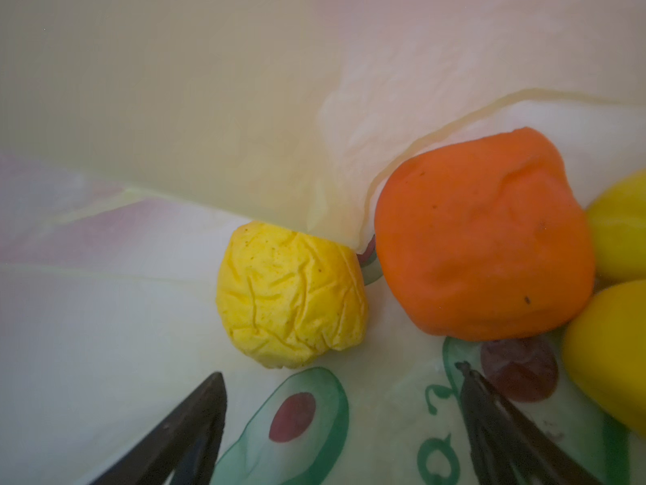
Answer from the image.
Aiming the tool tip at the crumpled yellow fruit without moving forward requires 19 mm left and 18 mm up.
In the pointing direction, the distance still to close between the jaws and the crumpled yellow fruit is 24 mm.
